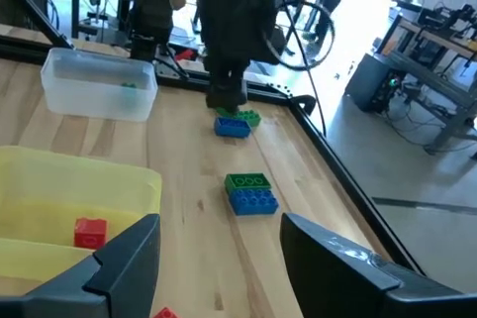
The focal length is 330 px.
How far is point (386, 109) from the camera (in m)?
3.356
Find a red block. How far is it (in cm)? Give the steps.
Pixel: (91, 228)
Opposite edges: (74, 232), (105, 234)
Size in pixels = sqrt((105 - 74)**2 + (234 - 232)**2) = 31 px
Physical size ~ 3.1 cm
Depth = focal length * physical size / size in pixels = 330 * 3.1 / 31 = 33.0 cm
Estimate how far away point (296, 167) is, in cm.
58.8
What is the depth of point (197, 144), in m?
0.571
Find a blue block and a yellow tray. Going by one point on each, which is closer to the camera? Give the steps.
Blue block: pixel (234, 128), depth ~ 60.7 cm
Yellow tray: pixel (5, 223), depth ~ 35.3 cm
Comparison: 35.3 < 60.7
Answer: yellow tray
